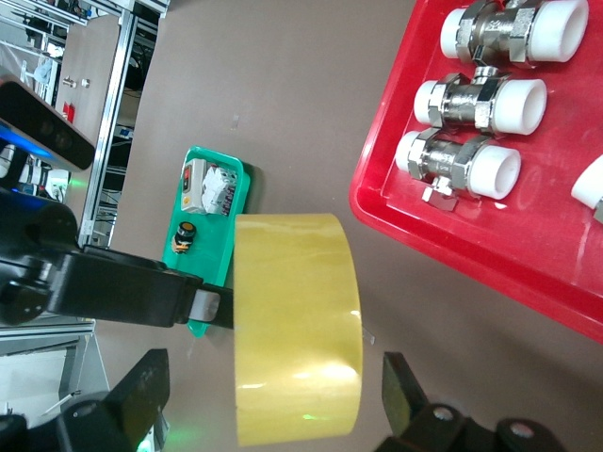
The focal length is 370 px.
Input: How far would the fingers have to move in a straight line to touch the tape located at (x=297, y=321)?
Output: I estimate 2.3in.
